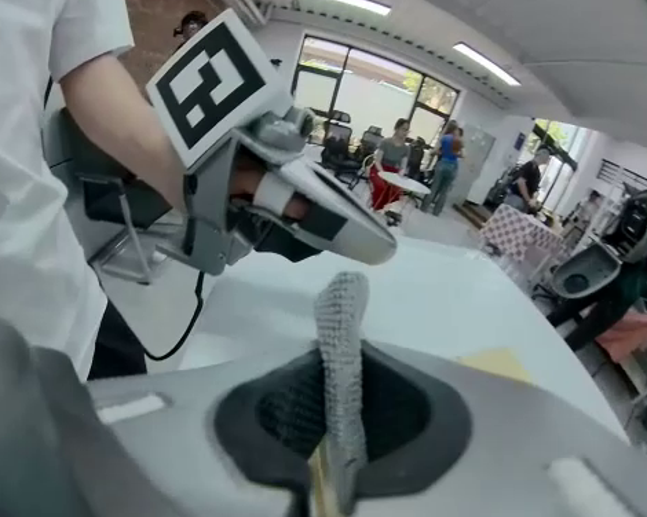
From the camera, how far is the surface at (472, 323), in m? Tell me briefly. It's 0.28 meters away.
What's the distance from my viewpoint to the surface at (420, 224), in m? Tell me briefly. Roughly 3.04 meters from the viewpoint.
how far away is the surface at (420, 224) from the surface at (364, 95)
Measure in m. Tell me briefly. Roughly 3.04 meters.
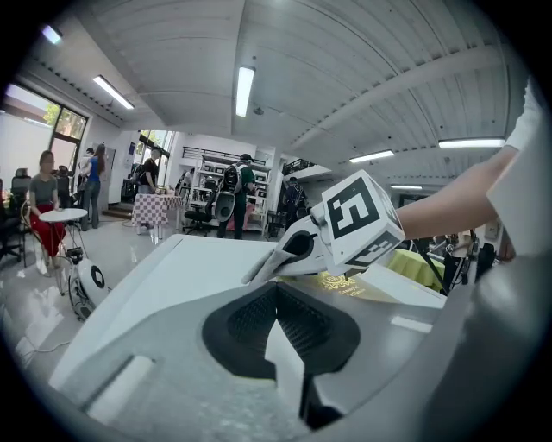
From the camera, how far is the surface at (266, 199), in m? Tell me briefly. It's 3.72 meters away.
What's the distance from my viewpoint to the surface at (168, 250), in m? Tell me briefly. Roughly 0.30 meters from the viewpoint.
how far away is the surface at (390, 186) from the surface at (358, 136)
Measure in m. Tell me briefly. Roughly 3.74 meters.
